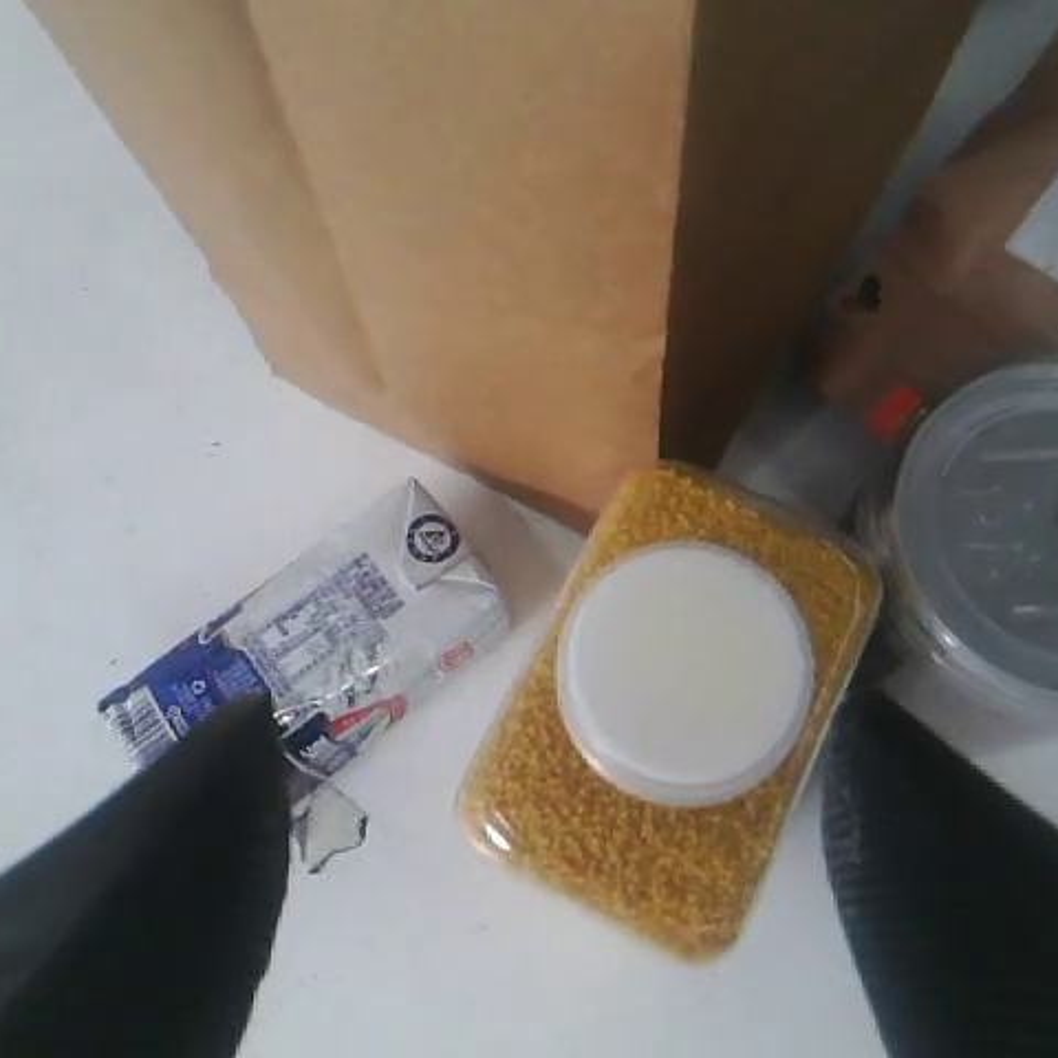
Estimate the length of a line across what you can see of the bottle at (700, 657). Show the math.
Physical size ≈ 8.2 cm
Opposite edges: (580, 899), (776, 507)
Apparent size = √((776 − 580)² + (899 − 507)²) = 438 px
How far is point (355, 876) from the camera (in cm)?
31.3
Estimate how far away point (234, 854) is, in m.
0.100
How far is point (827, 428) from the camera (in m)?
0.353
